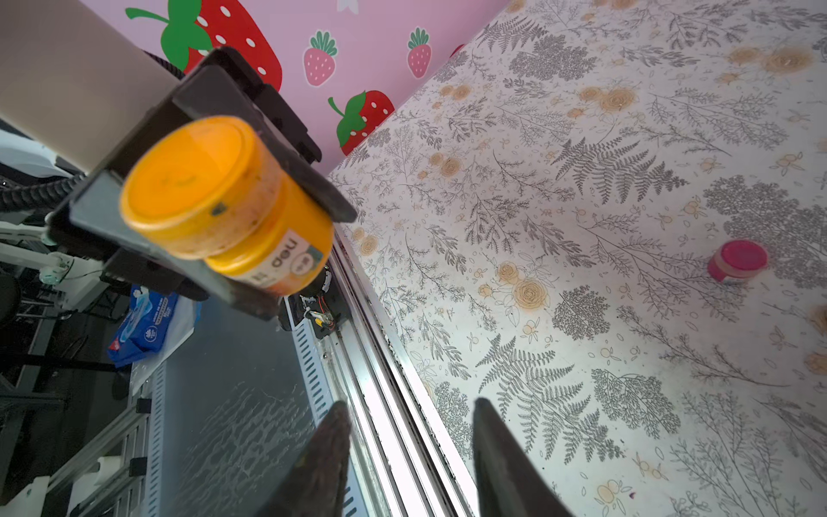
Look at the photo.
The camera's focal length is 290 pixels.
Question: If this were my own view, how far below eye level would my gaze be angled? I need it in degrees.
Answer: 54°

